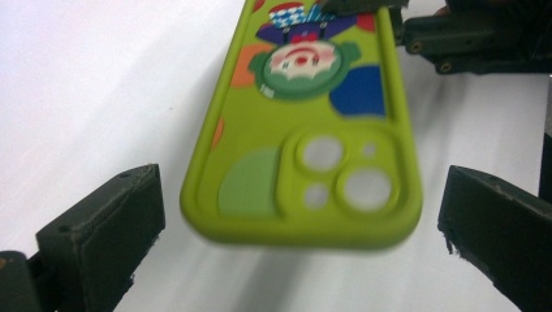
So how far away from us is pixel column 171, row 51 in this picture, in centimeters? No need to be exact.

22 centimeters

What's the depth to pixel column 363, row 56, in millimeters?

125 millimeters

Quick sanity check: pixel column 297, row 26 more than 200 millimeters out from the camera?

no

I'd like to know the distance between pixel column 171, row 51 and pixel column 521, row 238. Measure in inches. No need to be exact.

9 inches

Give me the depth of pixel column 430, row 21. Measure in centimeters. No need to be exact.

15 centimeters

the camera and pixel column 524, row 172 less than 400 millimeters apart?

yes

